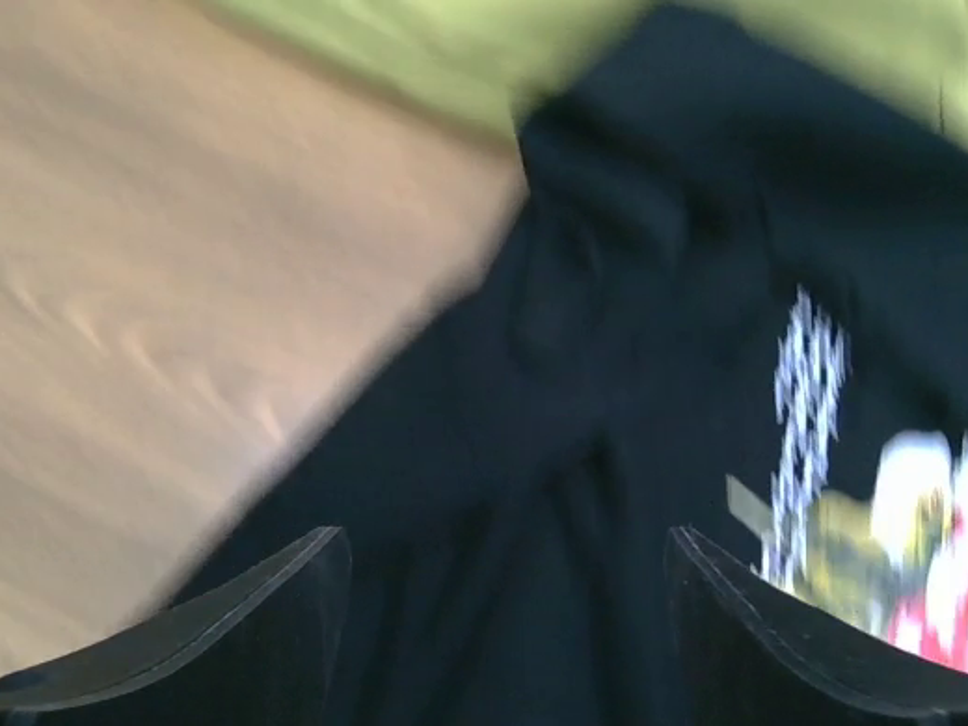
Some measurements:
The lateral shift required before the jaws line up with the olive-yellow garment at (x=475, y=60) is 1.4 cm left.
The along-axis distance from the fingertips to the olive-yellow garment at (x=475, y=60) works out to 18.3 cm.
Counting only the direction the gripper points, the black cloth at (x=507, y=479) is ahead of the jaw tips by 7.4 cm.
